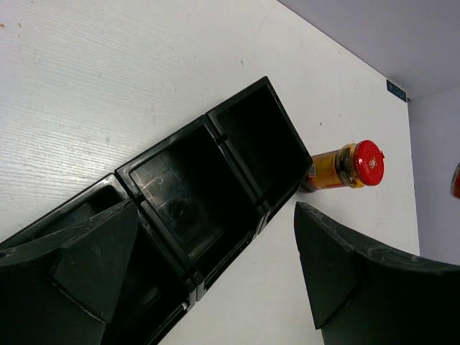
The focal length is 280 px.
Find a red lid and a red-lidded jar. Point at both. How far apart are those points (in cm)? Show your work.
Red lid: at (368, 157), depth ≈ 39.0 cm
Red-lidded jar: at (355, 165), depth ≈ 38.5 cm
Offset across the image ≈ 2.4 cm
Depth offset = 39.0 - 38.5 = 0.5 cm
Straight-line distance = √(offset across the image² + depth offset²) = √(2.4² + 0.5²) = 2.5 cm
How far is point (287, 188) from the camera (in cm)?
42.3
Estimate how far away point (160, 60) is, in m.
0.385
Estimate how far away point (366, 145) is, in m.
0.392
